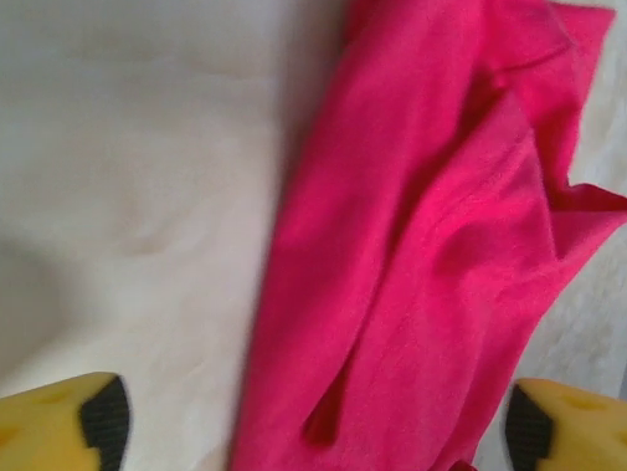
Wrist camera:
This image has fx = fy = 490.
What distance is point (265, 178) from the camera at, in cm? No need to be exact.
13 cm
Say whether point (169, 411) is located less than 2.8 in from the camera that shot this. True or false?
False
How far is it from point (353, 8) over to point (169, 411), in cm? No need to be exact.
12 cm
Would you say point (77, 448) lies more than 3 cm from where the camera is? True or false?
True
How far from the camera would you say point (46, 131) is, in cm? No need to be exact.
9 cm
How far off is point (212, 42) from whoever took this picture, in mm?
114 mm
